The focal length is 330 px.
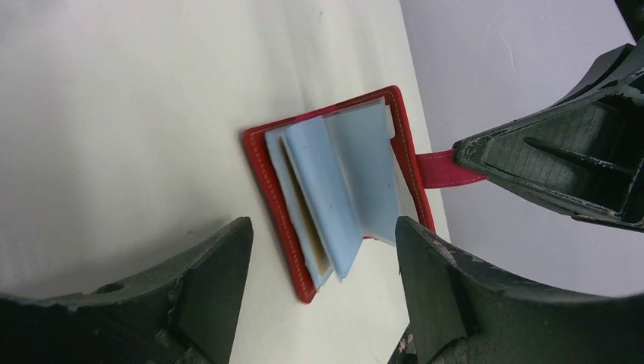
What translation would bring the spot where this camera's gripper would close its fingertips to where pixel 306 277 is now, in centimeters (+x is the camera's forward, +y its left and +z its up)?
(3.9, 1.0, -3.6)

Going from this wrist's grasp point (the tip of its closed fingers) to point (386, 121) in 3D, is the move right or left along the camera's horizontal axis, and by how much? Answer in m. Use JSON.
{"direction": "right", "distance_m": 0.034}

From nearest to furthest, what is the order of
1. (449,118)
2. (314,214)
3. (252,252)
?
(252,252) → (314,214) → (449,118)

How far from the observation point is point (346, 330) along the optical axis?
0.229m

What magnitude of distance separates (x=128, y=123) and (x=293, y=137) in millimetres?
76

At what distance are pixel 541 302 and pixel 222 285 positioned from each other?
0.288 ft

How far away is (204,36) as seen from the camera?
16.2cm

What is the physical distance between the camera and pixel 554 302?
0.046 meters

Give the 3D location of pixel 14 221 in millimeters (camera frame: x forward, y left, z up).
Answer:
(88, 85, -10)

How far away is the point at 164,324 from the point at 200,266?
22 millimetres

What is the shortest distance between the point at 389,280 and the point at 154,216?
24.1cm

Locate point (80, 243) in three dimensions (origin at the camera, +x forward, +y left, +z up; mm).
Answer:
(101, 76, -19)

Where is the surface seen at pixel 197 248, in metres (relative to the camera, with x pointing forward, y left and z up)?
(0.103, 0.041, -0.021)

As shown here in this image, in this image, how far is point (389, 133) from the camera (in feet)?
0.590

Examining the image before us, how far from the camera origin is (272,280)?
173 mm

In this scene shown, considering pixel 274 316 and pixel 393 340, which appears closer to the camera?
pixel 274 316

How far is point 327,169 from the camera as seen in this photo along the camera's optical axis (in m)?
0.193

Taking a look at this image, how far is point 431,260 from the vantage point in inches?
3.78

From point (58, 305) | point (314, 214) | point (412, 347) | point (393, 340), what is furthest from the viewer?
point (412, 347)

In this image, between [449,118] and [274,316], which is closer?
[274,316]

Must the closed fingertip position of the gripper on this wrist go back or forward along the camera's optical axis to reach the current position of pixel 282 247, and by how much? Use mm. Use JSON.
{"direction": "forward", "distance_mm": 35}

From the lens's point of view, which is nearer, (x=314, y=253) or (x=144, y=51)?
(x=144, y=51)

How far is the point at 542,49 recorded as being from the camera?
56.5 centimetres

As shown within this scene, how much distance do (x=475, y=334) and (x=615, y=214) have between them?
0.453ft

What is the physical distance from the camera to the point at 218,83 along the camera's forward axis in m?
0.164

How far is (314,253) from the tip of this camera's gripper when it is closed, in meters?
0.044
